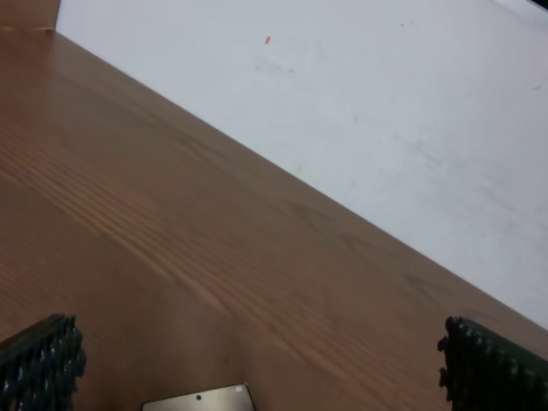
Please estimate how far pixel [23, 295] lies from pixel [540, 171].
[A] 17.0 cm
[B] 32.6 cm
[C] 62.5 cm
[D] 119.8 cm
C
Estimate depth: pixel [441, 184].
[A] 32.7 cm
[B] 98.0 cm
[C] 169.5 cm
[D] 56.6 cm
D
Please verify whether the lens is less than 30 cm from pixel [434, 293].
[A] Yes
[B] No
B
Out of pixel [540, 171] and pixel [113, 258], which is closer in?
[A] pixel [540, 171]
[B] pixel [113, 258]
B
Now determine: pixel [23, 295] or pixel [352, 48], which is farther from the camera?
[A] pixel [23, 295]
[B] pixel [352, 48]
B
